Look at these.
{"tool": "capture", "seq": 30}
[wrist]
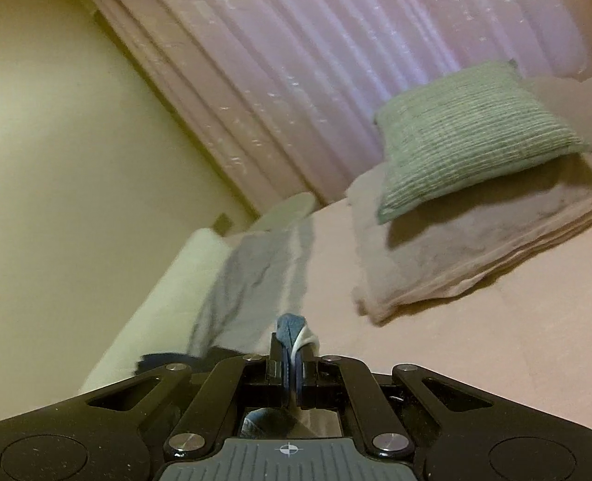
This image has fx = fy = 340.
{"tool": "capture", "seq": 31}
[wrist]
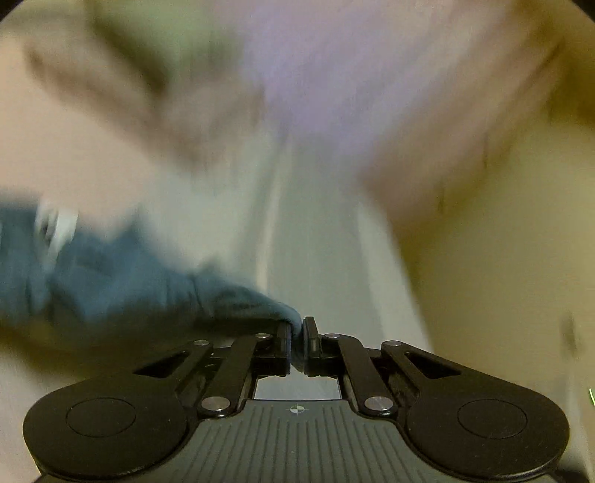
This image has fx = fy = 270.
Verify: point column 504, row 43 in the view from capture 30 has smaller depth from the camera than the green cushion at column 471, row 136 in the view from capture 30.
No.
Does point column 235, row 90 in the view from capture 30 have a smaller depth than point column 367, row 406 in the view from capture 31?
No.
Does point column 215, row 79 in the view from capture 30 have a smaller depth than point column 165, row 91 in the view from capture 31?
No.
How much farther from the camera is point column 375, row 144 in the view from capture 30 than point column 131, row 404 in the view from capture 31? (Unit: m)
1.60 meters.
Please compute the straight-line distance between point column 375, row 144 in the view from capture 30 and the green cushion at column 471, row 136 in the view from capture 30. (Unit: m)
Around 1.12 meters.
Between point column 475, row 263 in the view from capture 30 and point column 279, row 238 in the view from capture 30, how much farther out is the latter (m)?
Around 0.81 meters.
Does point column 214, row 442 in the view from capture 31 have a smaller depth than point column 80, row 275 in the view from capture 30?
Yes.
